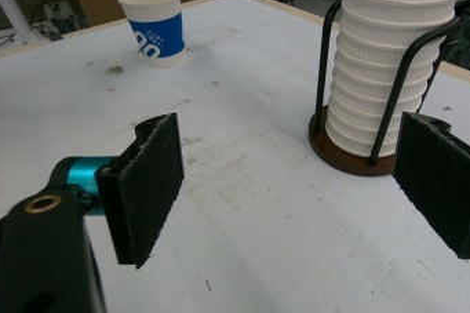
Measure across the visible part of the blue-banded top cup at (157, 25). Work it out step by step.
Physical size ~ 6.4 cm
Edge pixels: (132, 28), (181, 24)
Size in the image = sqrt((181 - 132)**2 + (28 - 24)**2) = 49 px
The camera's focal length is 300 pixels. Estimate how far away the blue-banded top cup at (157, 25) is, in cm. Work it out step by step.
Distance from the camera = focal length * physical size / size in the image = 300 * 6.4 / 49 = 39.2 cm
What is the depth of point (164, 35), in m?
0.40
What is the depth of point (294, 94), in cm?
37.2
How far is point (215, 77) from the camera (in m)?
0.41
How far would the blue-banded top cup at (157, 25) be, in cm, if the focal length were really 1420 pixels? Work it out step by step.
Distance from the camera = focal length * physical size / size in the image = 1420 * 6.4 / 49 = 185.5 cm
